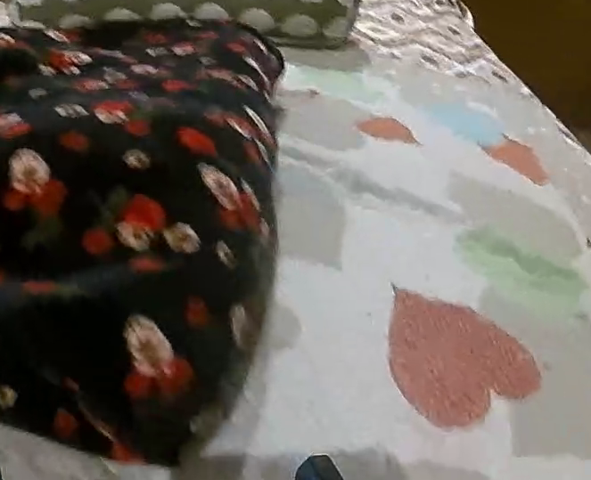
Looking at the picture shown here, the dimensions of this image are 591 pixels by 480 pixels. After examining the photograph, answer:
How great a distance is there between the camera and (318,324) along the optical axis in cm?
27.6

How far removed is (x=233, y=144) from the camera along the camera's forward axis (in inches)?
9.20

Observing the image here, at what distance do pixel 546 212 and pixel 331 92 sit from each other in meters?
0.249

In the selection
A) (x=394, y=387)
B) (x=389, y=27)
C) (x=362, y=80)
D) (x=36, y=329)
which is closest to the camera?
(x=36, y=329)

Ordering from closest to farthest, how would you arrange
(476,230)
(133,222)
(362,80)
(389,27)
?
(133,222) < (476,230) < (362,80) < (389,27)

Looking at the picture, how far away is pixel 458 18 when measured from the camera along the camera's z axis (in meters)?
1.275

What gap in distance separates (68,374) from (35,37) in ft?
0.910

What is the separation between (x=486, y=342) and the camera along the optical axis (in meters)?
0.292

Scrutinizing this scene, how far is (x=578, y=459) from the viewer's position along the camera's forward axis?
24.0 centimetres

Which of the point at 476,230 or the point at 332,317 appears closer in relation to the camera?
the point at 332,317

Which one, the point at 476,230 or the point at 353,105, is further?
the point at 353,105

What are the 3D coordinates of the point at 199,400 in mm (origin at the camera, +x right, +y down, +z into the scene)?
(-30, 50, 166)

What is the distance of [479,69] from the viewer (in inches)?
33.31

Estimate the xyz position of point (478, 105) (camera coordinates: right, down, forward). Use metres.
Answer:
(0.233, -0.169, 0.646)

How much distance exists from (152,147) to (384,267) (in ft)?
0.556

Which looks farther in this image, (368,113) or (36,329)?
(368,113)

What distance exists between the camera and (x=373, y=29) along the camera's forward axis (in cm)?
94.7

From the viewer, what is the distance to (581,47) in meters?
2.779

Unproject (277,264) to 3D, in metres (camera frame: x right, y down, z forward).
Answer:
(-0.010, 0.013, 0.308)

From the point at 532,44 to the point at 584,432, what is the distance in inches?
119.76

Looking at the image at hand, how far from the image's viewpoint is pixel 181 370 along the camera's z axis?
156mm

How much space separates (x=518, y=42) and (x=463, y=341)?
9.778ft

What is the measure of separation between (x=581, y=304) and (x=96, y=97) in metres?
0.329
